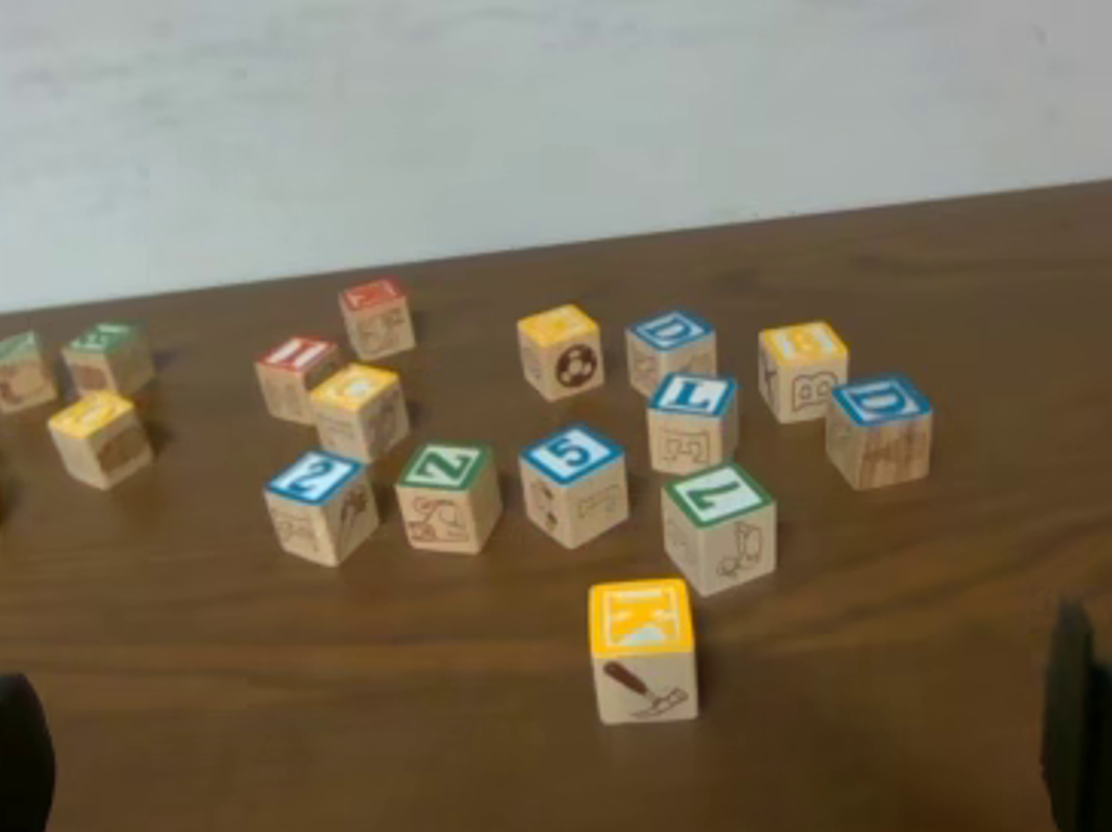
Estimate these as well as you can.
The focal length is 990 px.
Input: Let's figure out how wide the yellow-topped cube near (638, 611) is.
Output: ~2.9 centimeters
Input: What's the real length of the yellow-topped cube near (638, 611), longest dimension?
Output: ~4.0 centimeters
Input: What's the distance to the yellow-topped cube near (638, 611) from the camera position?
Output: ~29.8 centimeters
